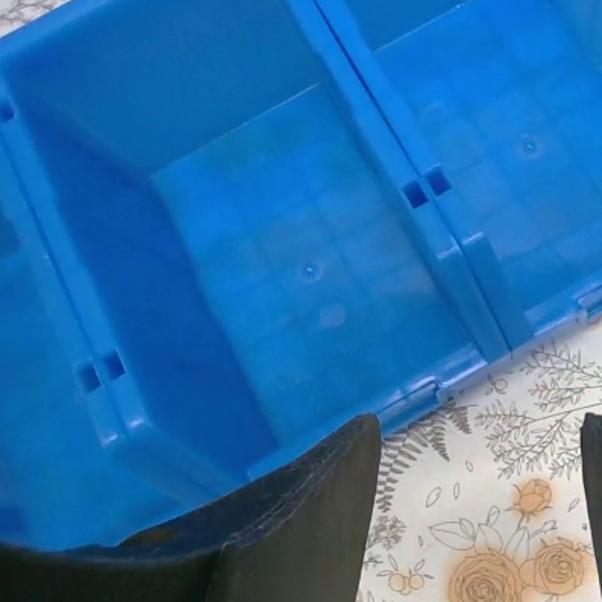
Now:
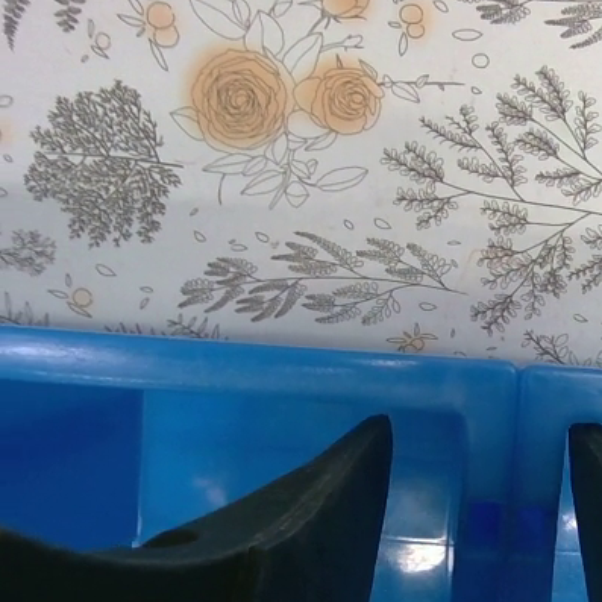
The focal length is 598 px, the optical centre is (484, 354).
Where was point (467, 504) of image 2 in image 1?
moved
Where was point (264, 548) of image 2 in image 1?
on the gripper
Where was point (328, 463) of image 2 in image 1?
on the gripper
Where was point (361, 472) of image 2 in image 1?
on the gripper
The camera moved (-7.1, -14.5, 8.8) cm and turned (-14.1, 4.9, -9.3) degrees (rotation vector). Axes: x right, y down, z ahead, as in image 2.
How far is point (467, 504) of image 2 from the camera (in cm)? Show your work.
In image 1: it moved, so can't triangulate
Depth by eye ≈ 13.0 cm
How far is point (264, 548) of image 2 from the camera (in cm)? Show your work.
In image 1: it moves with the camera, so can't triangulate
Depth by eye ≈ 6.9 cm
